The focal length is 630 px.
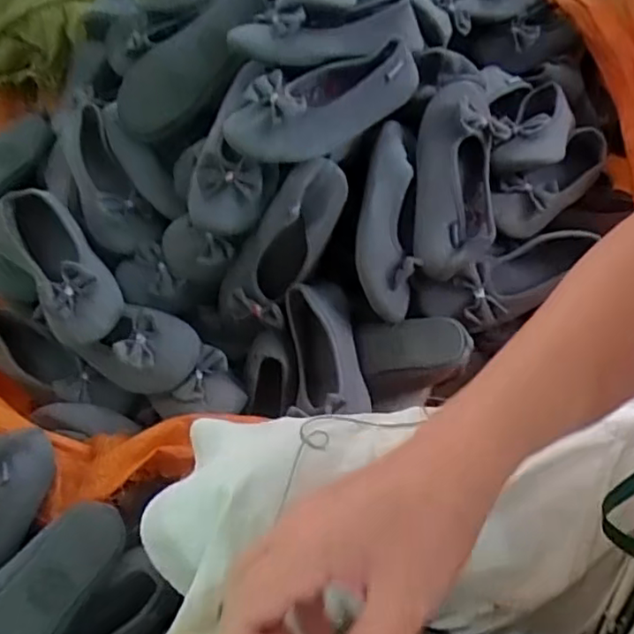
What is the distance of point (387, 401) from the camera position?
2.463ft

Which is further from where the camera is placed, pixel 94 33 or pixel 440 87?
pixel 94 33

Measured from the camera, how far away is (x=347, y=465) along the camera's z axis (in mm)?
396

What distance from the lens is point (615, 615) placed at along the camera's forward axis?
14.07 inches

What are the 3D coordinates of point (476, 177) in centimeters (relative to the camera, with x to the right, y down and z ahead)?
(19.0, -16.5, 75.1)

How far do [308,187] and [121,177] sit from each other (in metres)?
0.286

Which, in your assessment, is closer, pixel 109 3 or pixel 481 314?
pixel 481 314

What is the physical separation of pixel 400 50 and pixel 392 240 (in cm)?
21.8

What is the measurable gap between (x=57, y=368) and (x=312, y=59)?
51.5 cm

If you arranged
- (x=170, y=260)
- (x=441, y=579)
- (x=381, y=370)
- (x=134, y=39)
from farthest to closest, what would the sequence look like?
(x=134, y=39)
(x=170, y=260)
(x=381, y=370)
(x=441, y=579)

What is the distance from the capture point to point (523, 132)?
780mm

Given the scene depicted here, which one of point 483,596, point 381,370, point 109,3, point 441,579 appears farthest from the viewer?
point 109,3

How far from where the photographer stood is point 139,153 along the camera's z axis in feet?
2.913

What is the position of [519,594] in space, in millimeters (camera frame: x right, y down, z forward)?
(118, 161, 366)

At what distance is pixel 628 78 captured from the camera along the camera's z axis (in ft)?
2.858

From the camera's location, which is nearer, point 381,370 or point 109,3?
point 381,370

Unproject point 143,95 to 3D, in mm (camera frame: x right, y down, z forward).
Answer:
(-234, -298, 850)

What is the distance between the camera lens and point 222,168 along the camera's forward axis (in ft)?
2.424

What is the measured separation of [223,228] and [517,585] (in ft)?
1.711

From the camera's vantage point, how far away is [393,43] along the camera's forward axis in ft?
2.495

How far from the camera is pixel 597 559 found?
36.3 cm

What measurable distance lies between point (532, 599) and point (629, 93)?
2.442 ft

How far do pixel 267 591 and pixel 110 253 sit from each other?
2.117 ft
